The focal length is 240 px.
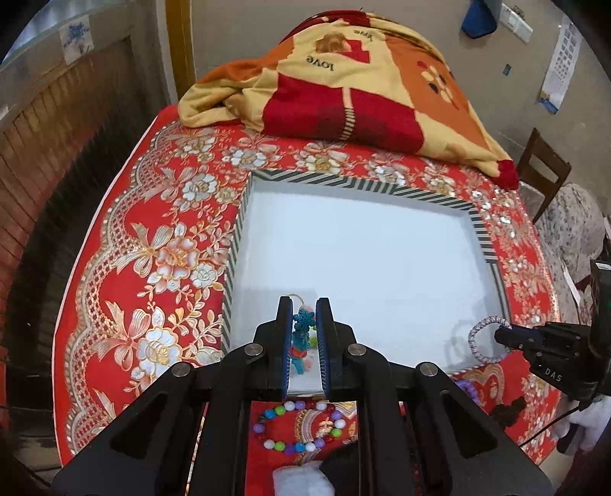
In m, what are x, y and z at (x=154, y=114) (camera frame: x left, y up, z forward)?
(0.400, 0.369, 0.466)

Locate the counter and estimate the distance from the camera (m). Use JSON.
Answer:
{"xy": [160, 267], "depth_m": 0.223}

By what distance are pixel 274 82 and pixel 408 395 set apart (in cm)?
43.4

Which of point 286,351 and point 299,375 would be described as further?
point 299,375

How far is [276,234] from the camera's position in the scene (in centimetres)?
25.6

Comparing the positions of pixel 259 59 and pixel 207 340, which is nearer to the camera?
pixel 207 340

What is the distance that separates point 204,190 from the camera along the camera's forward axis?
278mm

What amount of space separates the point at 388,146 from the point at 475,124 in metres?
0.33

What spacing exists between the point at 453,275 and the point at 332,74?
39.3 cm

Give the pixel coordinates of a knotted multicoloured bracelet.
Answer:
(303, 339)

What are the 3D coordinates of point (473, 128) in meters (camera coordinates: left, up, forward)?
(-0.415, 0.295, 0.401)

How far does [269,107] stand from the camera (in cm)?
32.1

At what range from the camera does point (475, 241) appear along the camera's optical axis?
0.28m

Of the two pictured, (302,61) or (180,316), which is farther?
(302,61)

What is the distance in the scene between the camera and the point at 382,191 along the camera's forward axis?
0.28 m

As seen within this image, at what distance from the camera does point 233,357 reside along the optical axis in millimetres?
71

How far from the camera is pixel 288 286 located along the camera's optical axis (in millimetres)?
229

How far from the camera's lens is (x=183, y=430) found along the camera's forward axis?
0.04 m

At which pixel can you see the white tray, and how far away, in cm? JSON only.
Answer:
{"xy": [473, 213], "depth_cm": 28.9}

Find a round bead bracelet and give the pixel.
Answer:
(301, 427)

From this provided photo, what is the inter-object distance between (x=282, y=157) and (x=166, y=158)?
7.26 inches
